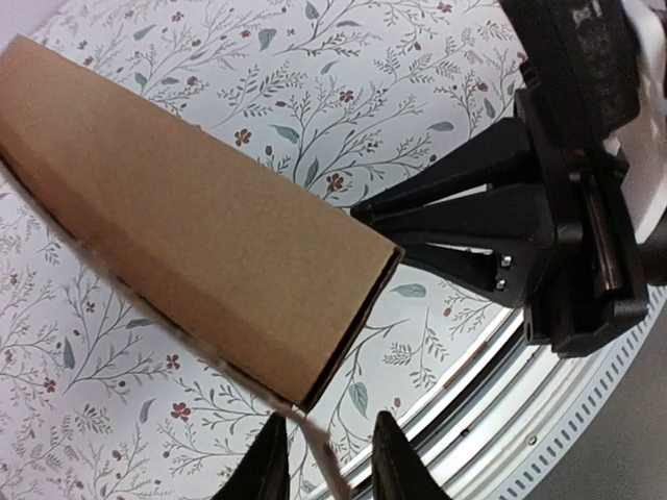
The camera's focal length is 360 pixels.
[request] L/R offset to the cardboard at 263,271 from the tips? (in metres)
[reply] left by 0.021
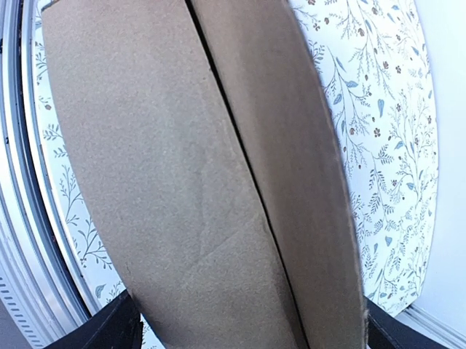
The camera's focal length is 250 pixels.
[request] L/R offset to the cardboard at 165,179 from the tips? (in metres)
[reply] left by 0.024
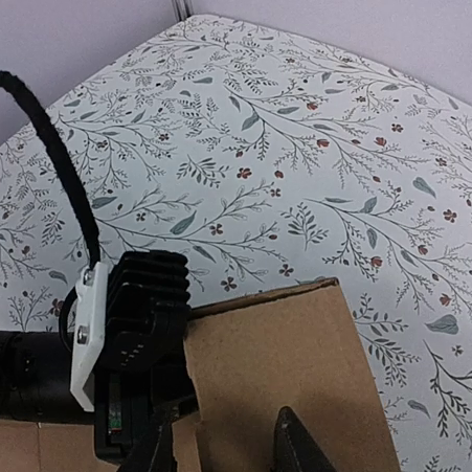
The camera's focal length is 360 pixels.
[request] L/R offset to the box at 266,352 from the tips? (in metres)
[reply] right by 0.014
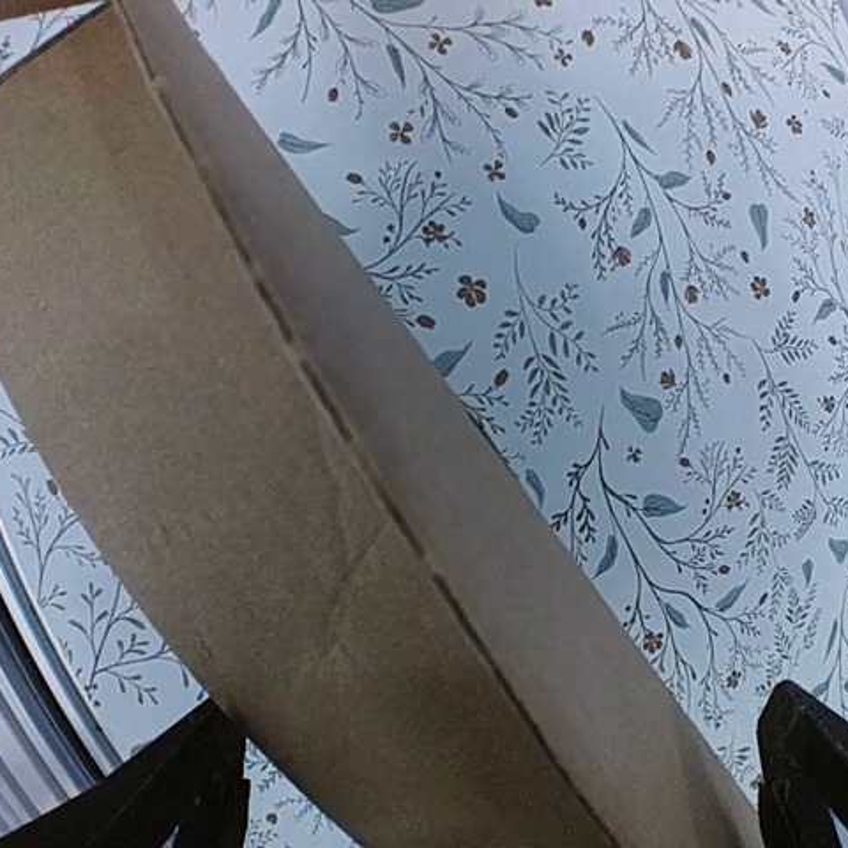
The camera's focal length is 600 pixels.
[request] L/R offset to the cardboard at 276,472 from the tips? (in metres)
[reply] left by 0.028
